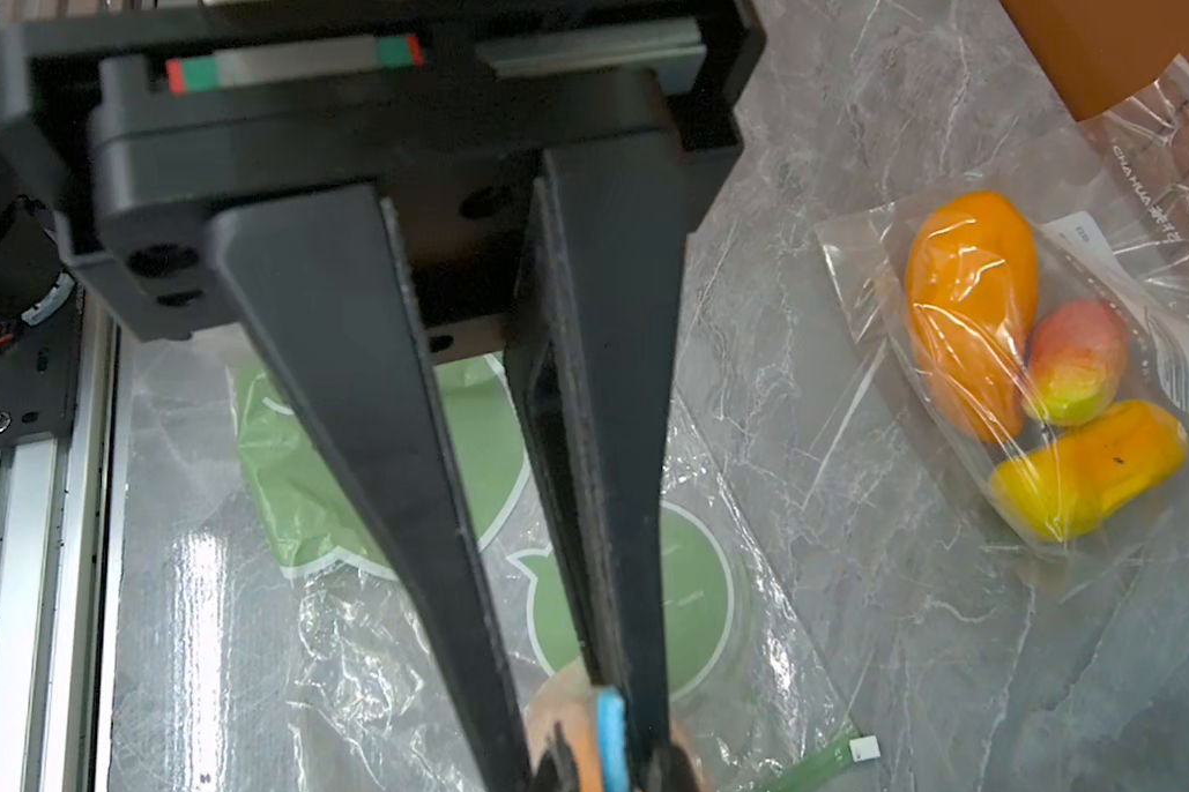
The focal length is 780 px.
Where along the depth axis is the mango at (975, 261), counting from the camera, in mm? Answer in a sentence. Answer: The estimated depth of the mango at (975, 261) from the camera is 470 mm.
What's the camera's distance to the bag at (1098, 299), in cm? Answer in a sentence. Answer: The distance between the lens and the bag at (1098, 299) is 47.6 cm.
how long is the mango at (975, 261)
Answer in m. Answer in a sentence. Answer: The physical length of the mango at (975, 261) comes to roughly 0.147 m.
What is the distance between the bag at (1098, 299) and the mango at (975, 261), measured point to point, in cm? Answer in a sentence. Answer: The mango at (975, 261) lies at a distance from the bag at (1098, 299) of about 8.1 cm.
